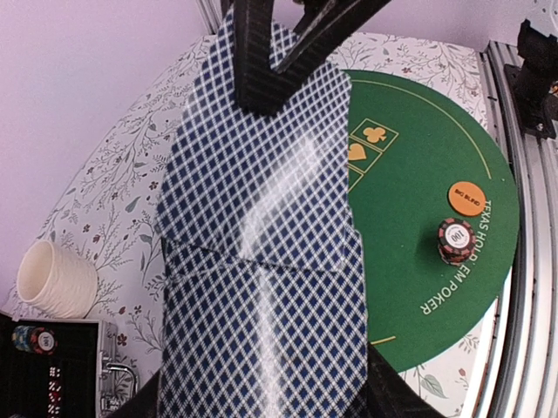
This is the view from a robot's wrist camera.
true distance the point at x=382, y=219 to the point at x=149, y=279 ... 29.3 cm.
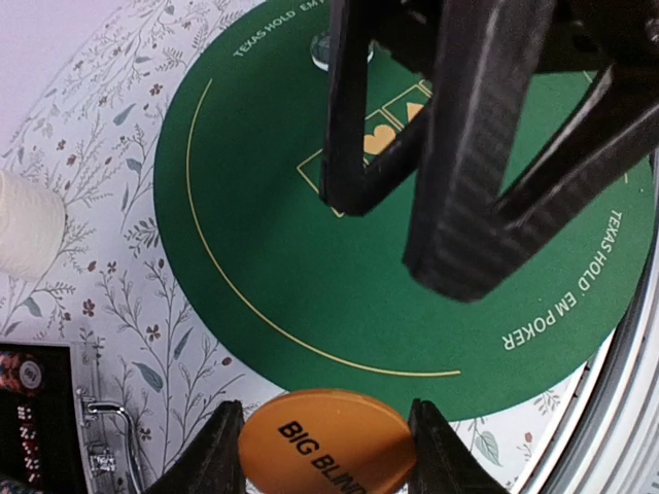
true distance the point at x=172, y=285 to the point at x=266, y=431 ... 21.4 cm.
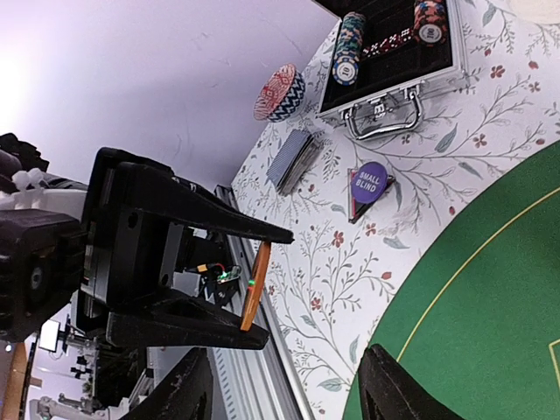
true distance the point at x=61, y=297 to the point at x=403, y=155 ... 30.4 cm.
